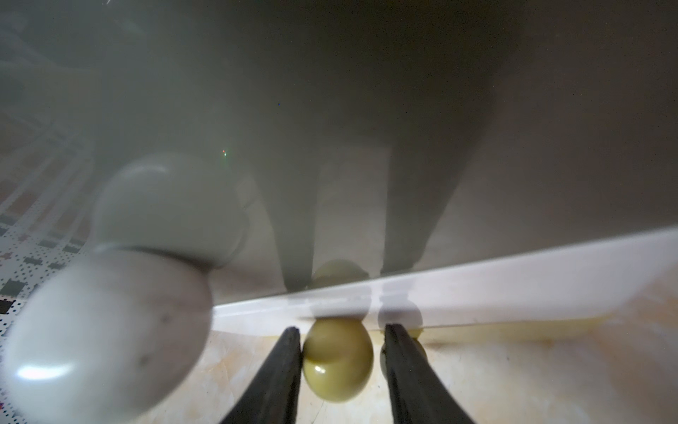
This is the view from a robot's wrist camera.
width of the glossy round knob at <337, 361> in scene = 26 millimetres.
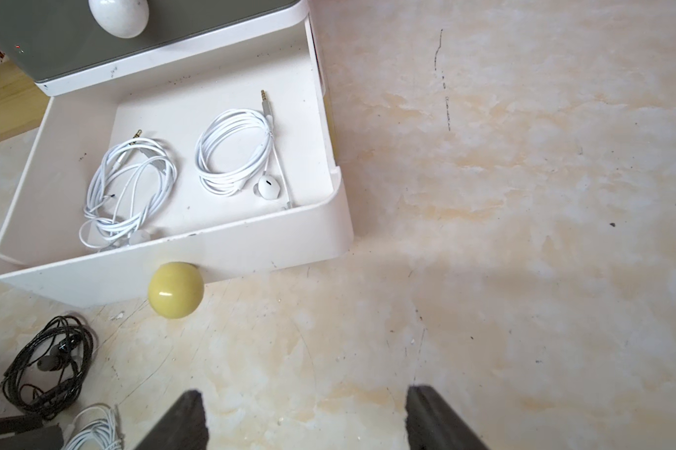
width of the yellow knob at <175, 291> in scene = 28 millimetres.
